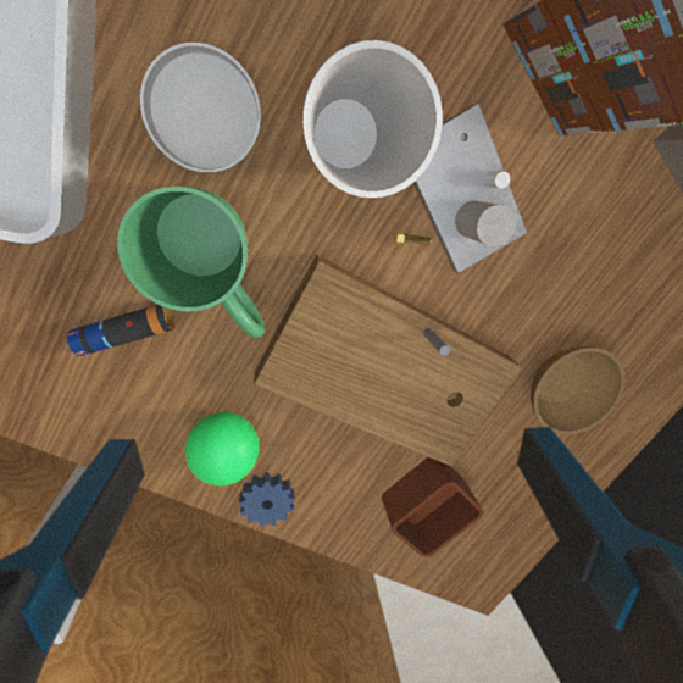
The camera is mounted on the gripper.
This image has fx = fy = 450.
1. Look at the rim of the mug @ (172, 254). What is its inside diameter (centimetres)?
7 cm
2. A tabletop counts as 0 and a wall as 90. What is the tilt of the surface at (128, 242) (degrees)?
88°
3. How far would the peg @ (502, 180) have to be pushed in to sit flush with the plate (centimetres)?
2 cm
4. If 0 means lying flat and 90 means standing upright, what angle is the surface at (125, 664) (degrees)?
90°
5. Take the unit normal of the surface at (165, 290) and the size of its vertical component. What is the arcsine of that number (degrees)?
3°
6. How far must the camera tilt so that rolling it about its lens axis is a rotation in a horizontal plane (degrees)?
23°
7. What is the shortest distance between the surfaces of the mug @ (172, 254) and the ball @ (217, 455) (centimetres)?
7 cm
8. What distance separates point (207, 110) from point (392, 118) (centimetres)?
12 cm
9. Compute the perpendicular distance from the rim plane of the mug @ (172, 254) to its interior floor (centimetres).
6 cm
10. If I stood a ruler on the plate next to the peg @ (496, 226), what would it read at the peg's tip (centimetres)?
4 cm
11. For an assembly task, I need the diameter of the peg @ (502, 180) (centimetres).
1 cm
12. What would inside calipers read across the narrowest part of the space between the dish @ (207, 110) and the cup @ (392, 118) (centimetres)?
3 cm
